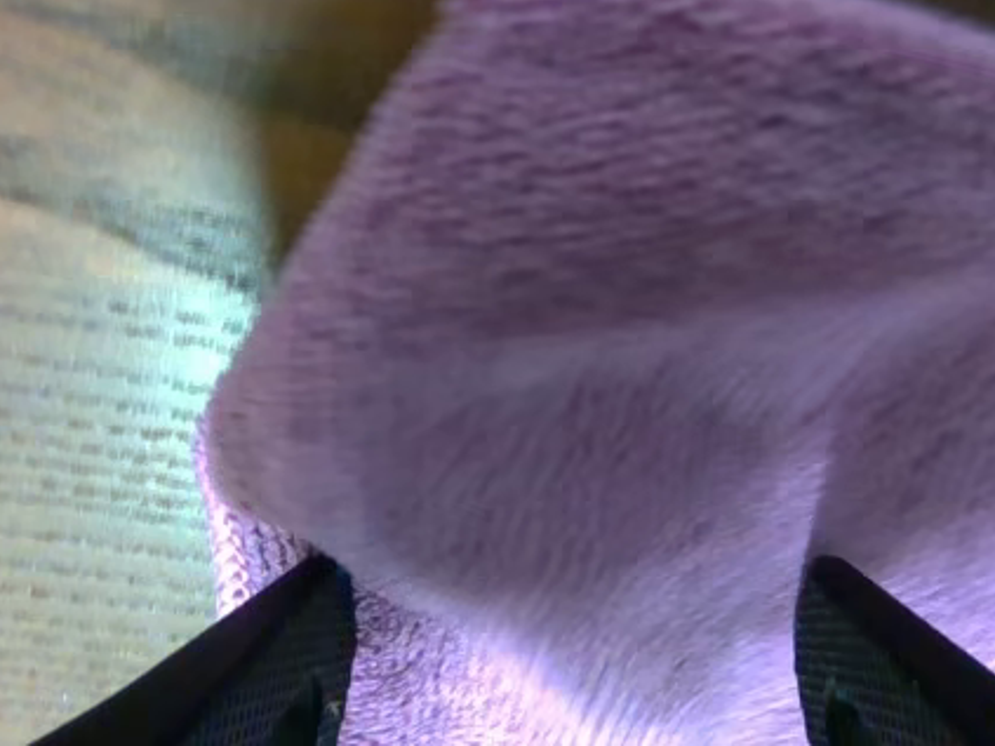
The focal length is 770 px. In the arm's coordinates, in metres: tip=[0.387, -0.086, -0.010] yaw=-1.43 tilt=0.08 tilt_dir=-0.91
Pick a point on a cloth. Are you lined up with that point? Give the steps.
Cloth: at (793, 271)
Going straight down, the gripper lands at: (560, 593)
Offset right in the picture: about 0.024 m
Offset up in the picture: about 0.042 m
Picture right, in the arm's axes = (cos(yaw), sin(yaw)) = (cos(-1.43), sin(-1.43)) = (0.140, -0.990)
Picture up, in the arm's axes = (-sin(yaw), cos(yaw)) = (0.990, 0.140)
Move = offset right * picture right + offset up * picture up = 0.024 * (0.140, -0.990) + 0.042 * (0.990, 0.140) = (0.045, -0.018) m
Target = tip + move = (0.387, -0.086) + (0.045, -0.018) = (0.432, -0.104) m
Length of the move = sqrt(0.045^2 + (-0.018)^2) = 0.048 m
Lined up (within 0.02 m)? 0.048 >= 0.02, so no
